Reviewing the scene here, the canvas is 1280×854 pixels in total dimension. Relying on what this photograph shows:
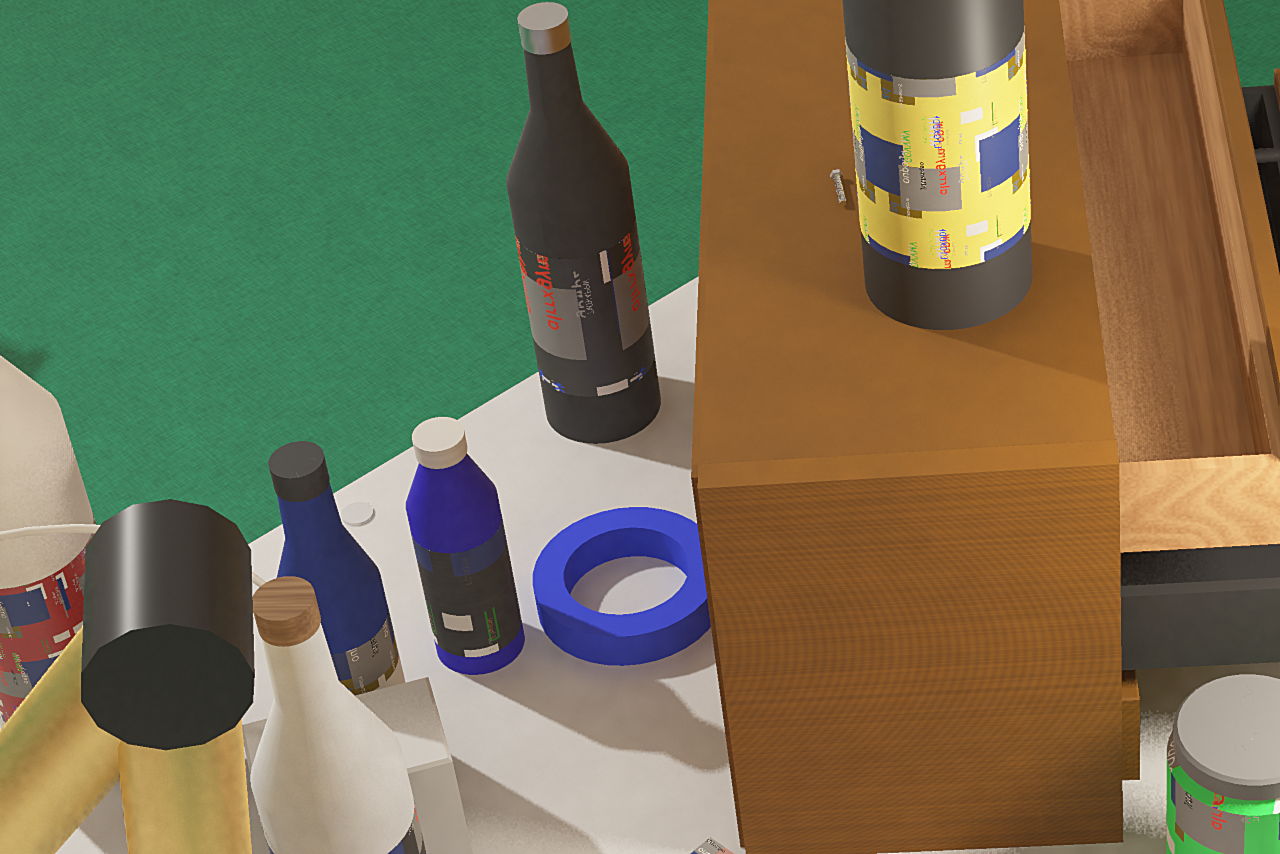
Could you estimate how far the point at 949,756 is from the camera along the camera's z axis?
1585mm

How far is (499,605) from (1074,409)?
417 mm

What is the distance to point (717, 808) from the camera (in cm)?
167.6

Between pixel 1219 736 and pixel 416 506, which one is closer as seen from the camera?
pixel 1219 736

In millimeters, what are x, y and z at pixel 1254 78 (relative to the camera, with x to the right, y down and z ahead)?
(726, -412, 3531)

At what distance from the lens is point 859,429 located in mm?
1490

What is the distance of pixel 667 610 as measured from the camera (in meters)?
1.767

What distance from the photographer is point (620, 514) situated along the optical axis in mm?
1837

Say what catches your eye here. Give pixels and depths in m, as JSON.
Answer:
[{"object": "bottle", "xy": [323, 745], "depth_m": 1.435}]

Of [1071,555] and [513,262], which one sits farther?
[513,262]

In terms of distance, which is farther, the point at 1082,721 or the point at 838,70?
the point at 838,70

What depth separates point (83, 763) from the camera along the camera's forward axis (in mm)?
1239

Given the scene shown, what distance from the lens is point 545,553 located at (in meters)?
1.817

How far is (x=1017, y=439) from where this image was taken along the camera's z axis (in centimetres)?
147.1

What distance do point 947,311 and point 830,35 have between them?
290 millimetres

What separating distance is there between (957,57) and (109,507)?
1891mm

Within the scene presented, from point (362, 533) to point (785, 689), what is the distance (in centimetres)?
42.0

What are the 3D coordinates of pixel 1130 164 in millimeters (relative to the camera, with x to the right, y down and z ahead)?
(291, -155, 1771)
